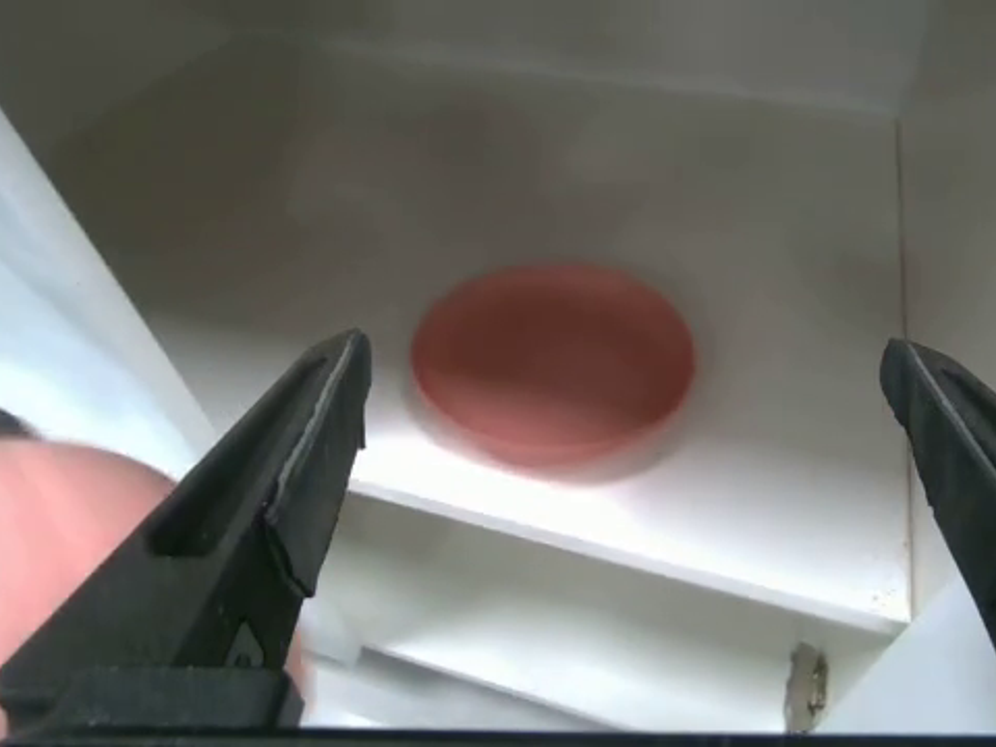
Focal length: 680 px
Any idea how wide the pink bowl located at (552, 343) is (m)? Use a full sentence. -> From the image, the width of the pink bowl located at (552, 343) is estimated at 0.17 m.
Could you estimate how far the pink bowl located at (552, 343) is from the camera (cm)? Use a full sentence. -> In this image, the depth of the pink bowl located at (552, 343) is roughly 43 cm.
